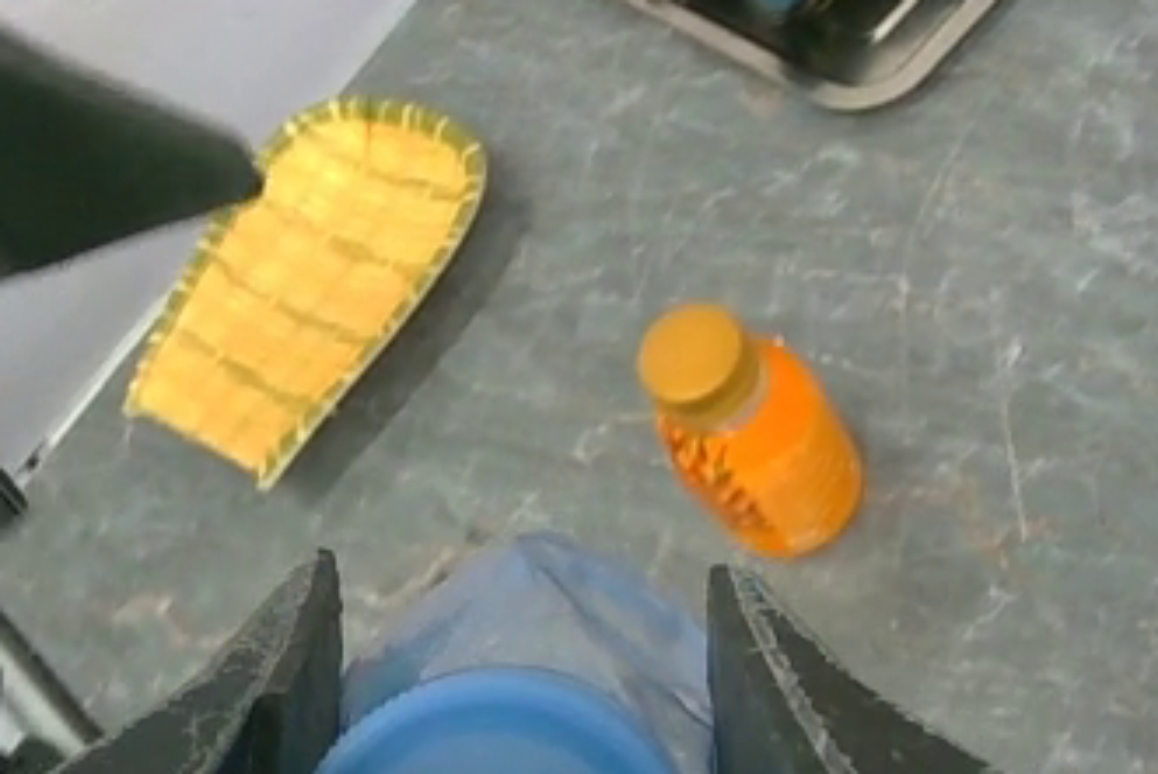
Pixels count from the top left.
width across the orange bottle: 0.059 metres
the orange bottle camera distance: 0.480 metres
